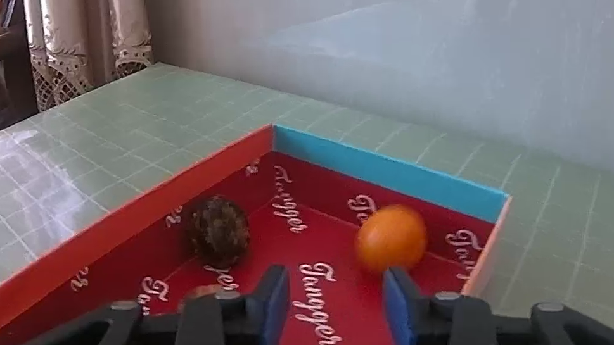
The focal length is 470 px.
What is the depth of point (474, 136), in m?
0.450
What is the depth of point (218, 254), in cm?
24.9
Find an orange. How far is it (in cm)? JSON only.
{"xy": [391, 238], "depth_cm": 24.6}
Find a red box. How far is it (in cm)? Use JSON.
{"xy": [307, 192], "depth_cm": 31.4}
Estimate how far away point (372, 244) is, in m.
0.248
